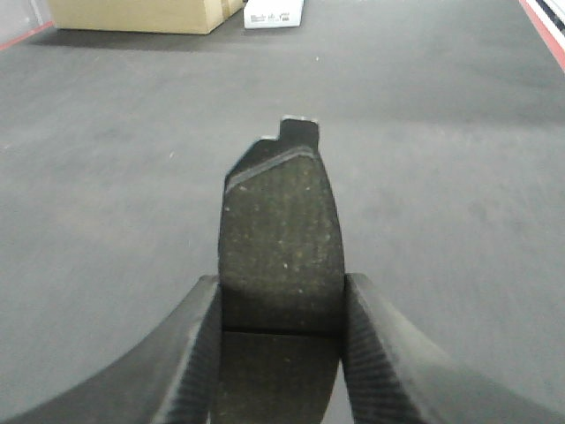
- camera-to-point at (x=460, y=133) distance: 0.643 m
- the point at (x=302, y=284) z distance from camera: 0.112 m
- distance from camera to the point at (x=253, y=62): 0.927 m
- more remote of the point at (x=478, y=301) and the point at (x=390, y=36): the point at (x=390, y=36)
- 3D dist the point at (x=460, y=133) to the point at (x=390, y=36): 0.445 m
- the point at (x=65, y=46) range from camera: 1.089 m
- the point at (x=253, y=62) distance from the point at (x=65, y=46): 0.510 m
